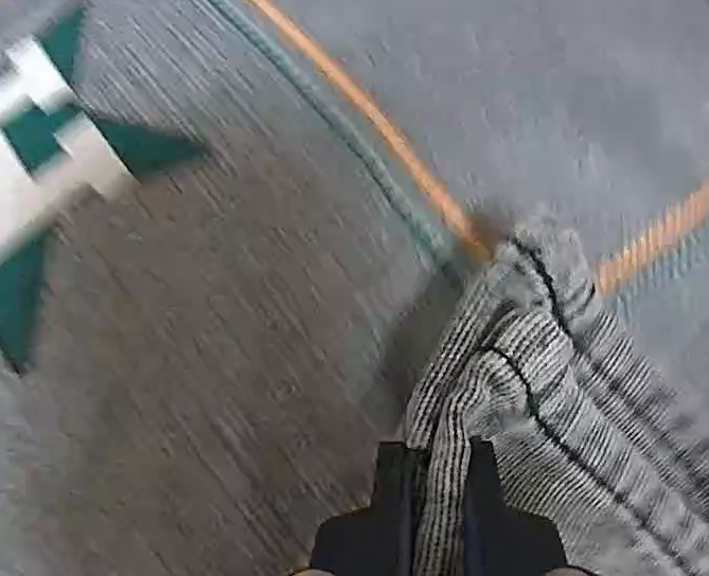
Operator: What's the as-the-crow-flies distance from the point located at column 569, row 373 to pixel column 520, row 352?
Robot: 0.013 m
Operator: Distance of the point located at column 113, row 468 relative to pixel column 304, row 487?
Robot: 0.042 m
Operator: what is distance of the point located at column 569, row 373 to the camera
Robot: 0.137 m
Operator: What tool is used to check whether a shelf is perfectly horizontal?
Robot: A spirit level
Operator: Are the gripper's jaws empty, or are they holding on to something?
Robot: The jaws have a fold of striped grey cloth between them.
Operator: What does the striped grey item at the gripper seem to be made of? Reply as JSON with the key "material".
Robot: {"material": "fabric"}
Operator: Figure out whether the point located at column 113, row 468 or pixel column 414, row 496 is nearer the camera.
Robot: Pixel column 414, row 496
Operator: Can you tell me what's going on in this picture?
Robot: A black two-jawed gripper is pinching a piece of grey striped cloth above a greyish surface with orange and teal lines and a green and white shape at the left.
